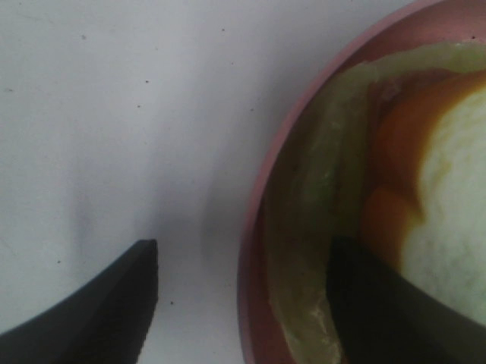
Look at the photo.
Measured from the fingertips, the sandwich at pixel (456, 227) is 6 cm away.
From the look of it, the pink plate at pixel (254, 250) is 13 cm from the camera.
